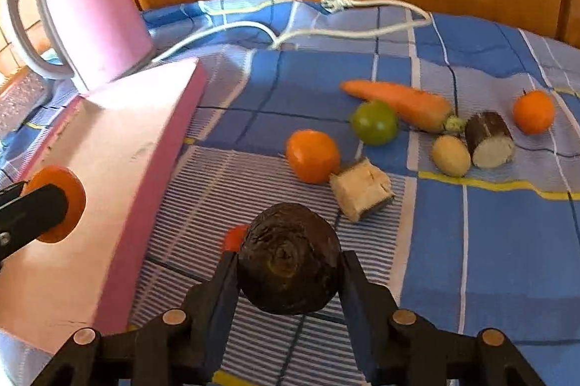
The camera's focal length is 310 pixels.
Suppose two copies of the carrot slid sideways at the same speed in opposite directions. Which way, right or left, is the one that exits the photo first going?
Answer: right
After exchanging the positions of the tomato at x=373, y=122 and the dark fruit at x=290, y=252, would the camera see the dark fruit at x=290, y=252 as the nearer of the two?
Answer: no
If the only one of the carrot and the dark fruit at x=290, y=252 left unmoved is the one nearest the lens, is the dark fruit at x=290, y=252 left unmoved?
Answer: yes
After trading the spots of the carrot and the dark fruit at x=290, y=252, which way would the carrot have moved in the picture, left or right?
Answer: left
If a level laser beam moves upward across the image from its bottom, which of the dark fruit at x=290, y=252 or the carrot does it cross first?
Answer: the dark fruit
